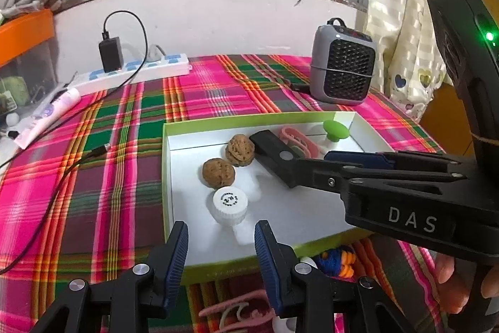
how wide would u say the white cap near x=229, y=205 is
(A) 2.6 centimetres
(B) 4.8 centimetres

A

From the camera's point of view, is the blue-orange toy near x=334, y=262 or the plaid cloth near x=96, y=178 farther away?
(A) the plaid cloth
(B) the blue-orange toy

A

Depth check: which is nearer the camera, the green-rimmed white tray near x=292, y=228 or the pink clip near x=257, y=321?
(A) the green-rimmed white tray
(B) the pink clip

B

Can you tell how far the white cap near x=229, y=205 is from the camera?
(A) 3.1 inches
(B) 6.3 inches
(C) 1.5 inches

B

